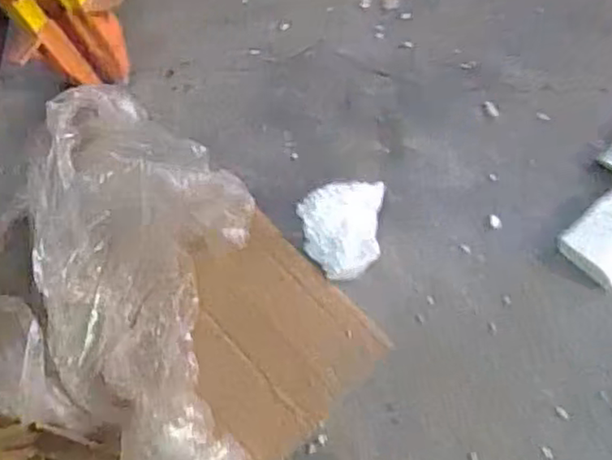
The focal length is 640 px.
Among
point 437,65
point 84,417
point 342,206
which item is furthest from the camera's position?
point 437,65

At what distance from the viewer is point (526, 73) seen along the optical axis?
0.807m

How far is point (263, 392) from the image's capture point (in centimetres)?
68.7

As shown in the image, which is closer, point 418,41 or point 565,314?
point 565,314

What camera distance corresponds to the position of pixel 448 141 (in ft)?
2.583

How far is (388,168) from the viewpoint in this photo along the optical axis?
77.9 centimetres

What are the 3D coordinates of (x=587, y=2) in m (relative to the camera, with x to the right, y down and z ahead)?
(0.367, -0.296, 0.837)

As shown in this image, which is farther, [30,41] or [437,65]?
[437,65]

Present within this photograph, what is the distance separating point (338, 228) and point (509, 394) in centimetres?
25.5

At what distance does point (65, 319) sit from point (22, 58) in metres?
0.301

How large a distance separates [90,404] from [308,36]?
0.522 meters

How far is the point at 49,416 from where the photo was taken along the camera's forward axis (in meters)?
0.635

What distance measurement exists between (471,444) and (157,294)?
36.3 cm

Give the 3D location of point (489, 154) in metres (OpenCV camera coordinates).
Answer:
(0.222, -0.092, 0.777)

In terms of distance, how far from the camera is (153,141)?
702 mm

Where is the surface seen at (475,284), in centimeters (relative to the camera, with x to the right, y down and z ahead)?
(19.2, 6.2, 72.8)

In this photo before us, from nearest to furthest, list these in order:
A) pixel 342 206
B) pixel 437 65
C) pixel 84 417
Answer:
pixel 84 417 < pixel 342 206 < pixel 437 65

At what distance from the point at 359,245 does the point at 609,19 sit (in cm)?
44.6

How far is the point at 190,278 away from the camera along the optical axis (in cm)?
68.3

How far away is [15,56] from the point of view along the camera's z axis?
2.367 ft

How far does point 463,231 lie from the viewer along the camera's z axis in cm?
74.7

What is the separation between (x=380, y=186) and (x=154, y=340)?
0.295m
